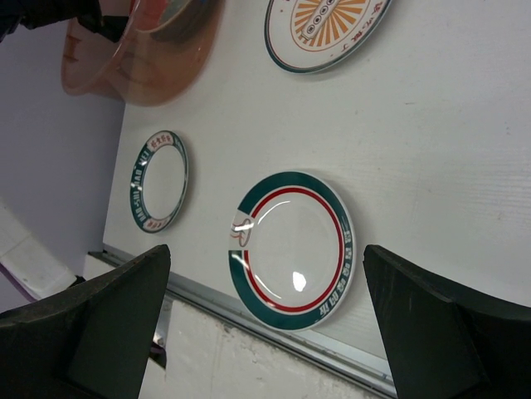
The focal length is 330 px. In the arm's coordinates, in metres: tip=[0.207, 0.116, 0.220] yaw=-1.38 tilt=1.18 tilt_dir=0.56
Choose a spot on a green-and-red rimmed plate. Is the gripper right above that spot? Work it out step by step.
Green-and-red rimmed plate: pixel (294, 241)
Where the gripper would land: (419, 259)
Error right in the picture ≈ -0.152 m
Error up in the picture ≈ 0.026 m
Picture right, in the arm's axes = (cos(yaw), sin(yaw)) = (cos(-1.38), sin(-1.38)) = (0.190, -0.982)
Picture up, in the arm's axes = (-sin(yaw), cos(yaw)) = (0.982, 0.190)
Move = error right * picture right + error up * picture up = -0.152 * (0.190, -0.982) + 0.026 * (0.982, 0.190) = (-0.003, 0.154) m
Target = tip + move = (0.207, 0.116) + (-0.003, 0.154) = (0.204, 0.270) m
Length of the move = sqrt((-0.003)^2 + 0.154^2) = 0.154 m
Lined up (within 0.02 m)? 0.154 >= 0.02, so no
